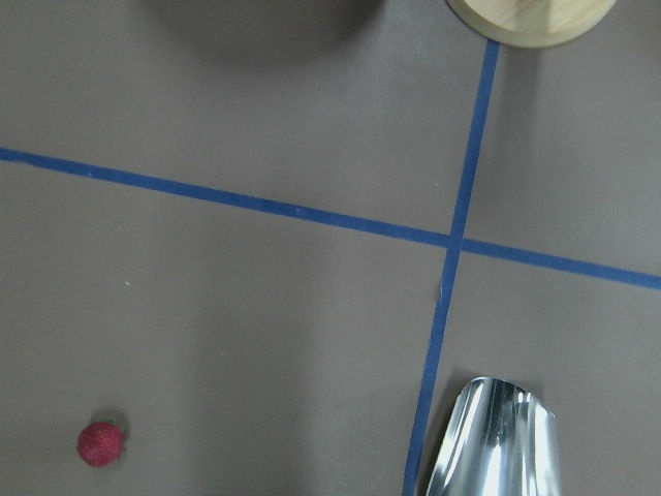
[request] In this picture, how far from the camera is the spot at (572, 474) (m)? No need to be exact.
[reply] 0.35
[request] I need the actual distance from the spot at (644, 266) to the spot at (594, 68), not the on-screen one. In m, please. No need to be exact.
[reply] 0.15
[request] From the camera's point of view, is the spot at (644, 266) more than 0.19 m away?
[reply] yes
[request] Would you say the spot at (583, 244) lies more than 0.49 m from where the camera is?
[reply] no
[request] What's the depth of the spot at (527, 471) in this frame (m)? No need to be exact.
[reply] 0.34
[request] How far does the camera sit from the spot at (594, 68) (m)? No need to be exact.
[reply] 0.35
